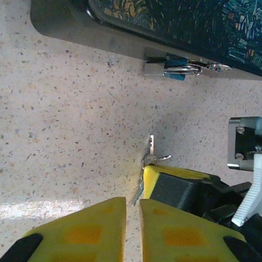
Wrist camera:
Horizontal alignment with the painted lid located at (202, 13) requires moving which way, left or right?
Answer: right
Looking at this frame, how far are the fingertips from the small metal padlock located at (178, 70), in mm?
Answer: 140
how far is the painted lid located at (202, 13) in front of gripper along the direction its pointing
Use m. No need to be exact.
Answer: 0.09
